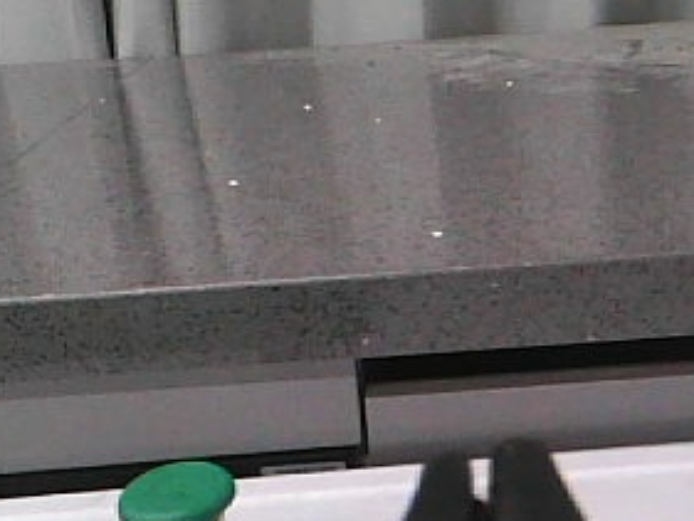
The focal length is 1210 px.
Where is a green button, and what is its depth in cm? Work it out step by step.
Location: (176, 497)
Edge pixels: (119, 500), (230, 500)
Size in pixels = 230 - 119 = 111 px
Real size ≈ 3.7 cm
Depth = focal length × real size / size in pixels = 1210 × 3.7 / 111 = 40.3 cm
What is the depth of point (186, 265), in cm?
55.3
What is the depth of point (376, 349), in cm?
53.5
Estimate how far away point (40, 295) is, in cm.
52.8
